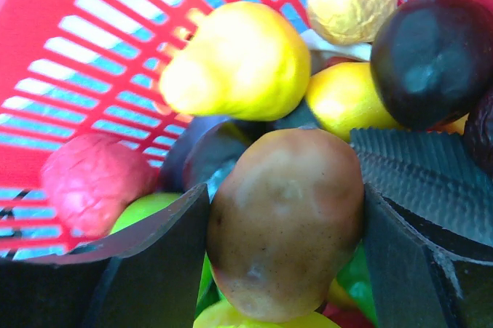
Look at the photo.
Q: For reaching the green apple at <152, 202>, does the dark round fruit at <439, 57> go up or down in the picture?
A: Down.
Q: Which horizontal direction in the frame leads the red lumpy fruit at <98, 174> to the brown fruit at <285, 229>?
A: Right.
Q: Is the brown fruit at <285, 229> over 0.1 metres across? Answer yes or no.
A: No.
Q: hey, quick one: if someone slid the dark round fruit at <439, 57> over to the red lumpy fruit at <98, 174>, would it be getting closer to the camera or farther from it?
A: Farther.
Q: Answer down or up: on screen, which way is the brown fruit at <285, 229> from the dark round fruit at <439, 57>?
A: Down.
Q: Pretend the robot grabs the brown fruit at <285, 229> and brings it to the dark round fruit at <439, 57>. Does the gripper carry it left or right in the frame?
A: Right.
